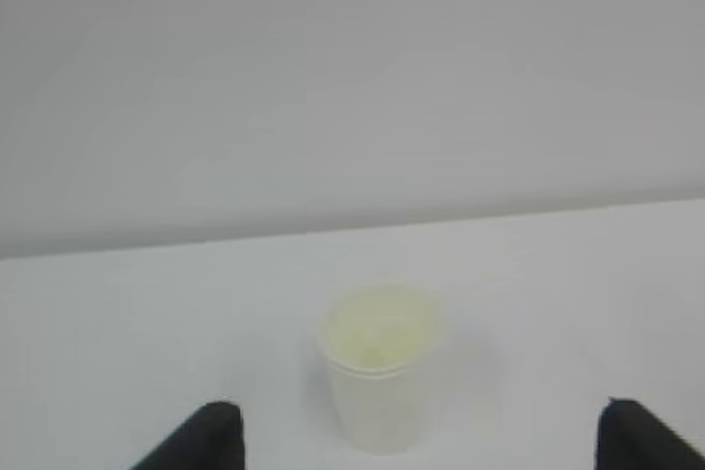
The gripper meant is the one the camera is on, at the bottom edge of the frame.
[request] Under 26 inches from my fingertips to the cup near 380,330? (yes/no)
[reply] yes
